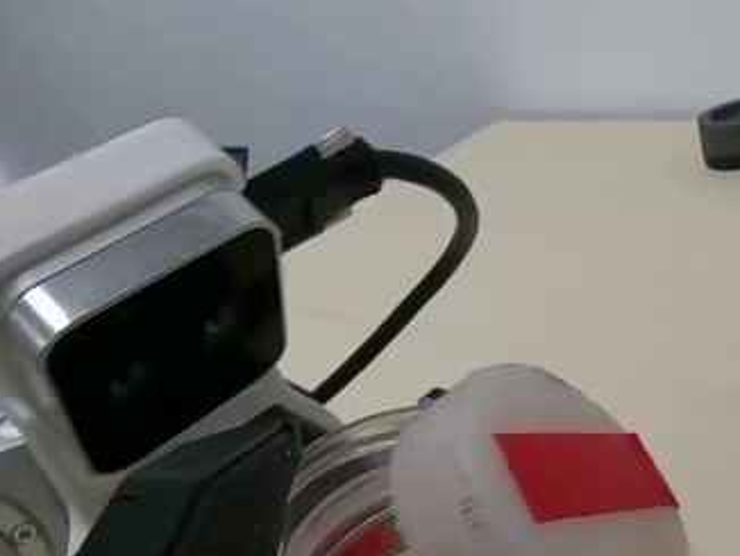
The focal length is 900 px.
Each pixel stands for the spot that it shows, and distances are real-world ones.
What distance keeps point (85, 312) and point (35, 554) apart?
4.05 inches

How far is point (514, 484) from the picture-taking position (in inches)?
3.87

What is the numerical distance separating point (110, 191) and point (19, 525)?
0.325 ft

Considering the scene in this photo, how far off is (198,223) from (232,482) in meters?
0.076

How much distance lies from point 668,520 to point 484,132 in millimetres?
820

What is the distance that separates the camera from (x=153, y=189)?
0.155 metres

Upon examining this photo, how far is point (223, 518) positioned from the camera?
7.9cm

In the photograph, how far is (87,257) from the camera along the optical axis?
0.148 m

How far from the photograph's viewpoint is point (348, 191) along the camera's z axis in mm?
196

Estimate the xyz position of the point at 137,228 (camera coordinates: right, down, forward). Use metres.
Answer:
(-0.037, -0.008, 0.152)

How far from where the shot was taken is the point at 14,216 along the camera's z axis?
15.1cm

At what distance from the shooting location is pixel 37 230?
14.9cm

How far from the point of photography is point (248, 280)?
0.511ft

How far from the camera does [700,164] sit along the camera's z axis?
2.174ft

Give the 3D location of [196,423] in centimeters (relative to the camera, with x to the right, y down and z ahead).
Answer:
(-3.1, 2.7, 16.7)

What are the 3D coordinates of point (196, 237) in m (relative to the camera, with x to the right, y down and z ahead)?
(-0.027, -0.006, 0.150)
